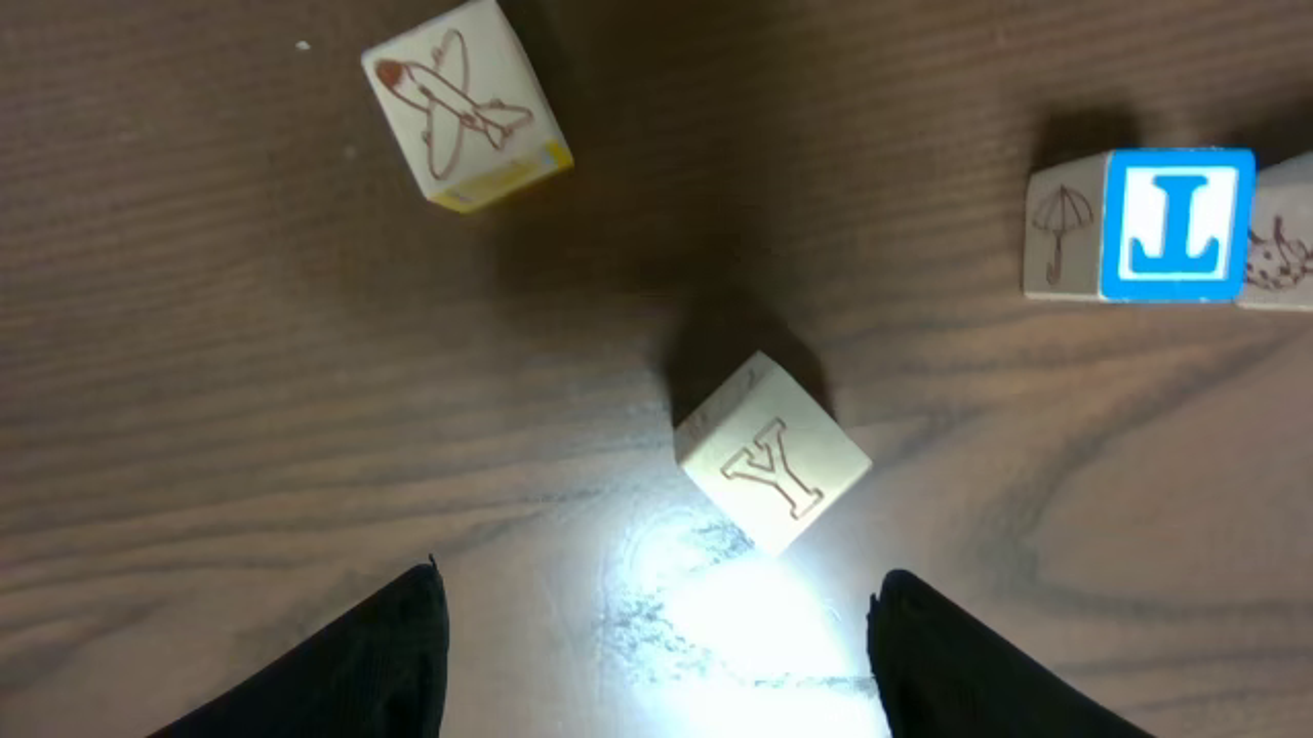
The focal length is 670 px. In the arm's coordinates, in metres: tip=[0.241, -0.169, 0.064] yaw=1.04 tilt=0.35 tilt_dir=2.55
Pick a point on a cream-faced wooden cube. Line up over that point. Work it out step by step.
Cream-faced wooden cube: pixel (768, 454)
Where the gripper would land: (651, 470)
Gap right in the image ~ 0.023 m
Gap up in the image ~ 0.011 m
Image right, in the arm's axes = (cos(yaw), sin(yaw)) = (cos(1.04), sin(1.04)) = (0.506, 0.862)
Image up, in the arm's axes = (-sin(yaw), cos(yaw)) = (-0.862, 0.506)
Move = gap right * image right + gap up * image up = 0.023 * (0.506, 0.862) + 0.011 * (-0.862, 0.506) = (0.002, 0.025) m
Target = tip + move = (0.241, -0.169) + (0.002, 0.025) = (0.243, -0.144) m
Length of the move = sqrt(0.002**2 + 0.025**2) = 0.025 m
Lined up before moving (within 0.02 m)? 0.025 >= 0.02, so no
